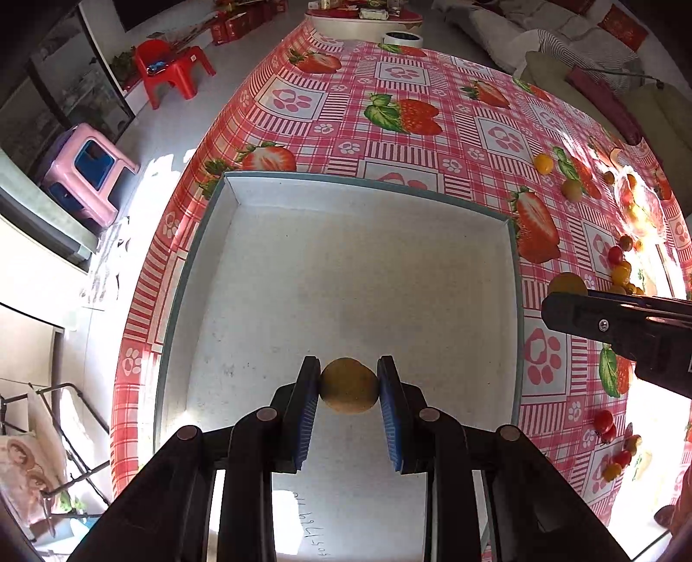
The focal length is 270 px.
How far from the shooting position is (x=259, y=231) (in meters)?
0.183

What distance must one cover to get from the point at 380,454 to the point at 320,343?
7.9 centimetres

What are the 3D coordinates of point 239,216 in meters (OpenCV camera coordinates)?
(-0.082, -0.059, 0.183)

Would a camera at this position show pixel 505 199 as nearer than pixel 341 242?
No

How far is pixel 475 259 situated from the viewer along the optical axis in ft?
0.593

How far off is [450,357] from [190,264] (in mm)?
171

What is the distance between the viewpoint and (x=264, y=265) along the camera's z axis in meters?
0.175

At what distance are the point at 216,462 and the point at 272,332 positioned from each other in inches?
4.10

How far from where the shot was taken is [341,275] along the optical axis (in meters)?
0.174

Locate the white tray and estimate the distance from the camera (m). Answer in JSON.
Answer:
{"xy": [346, 277], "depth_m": 0.174}

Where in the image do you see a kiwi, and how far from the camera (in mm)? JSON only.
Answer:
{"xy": [348, 386], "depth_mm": 106}

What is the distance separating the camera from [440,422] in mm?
73

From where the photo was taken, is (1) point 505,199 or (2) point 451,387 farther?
(1) point 505,199

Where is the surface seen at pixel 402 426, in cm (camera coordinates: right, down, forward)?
(1.7, 4.2, 7.8)

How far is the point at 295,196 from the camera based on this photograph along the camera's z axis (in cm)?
17.8

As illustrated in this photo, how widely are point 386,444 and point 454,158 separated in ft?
0.802

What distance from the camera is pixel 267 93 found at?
0.215 metres

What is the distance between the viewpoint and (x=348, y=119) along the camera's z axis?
230 millimetres

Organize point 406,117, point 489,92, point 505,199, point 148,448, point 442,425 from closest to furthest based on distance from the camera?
point 442,425
point 148,448
point 505,199
point 406,117
point 489,92
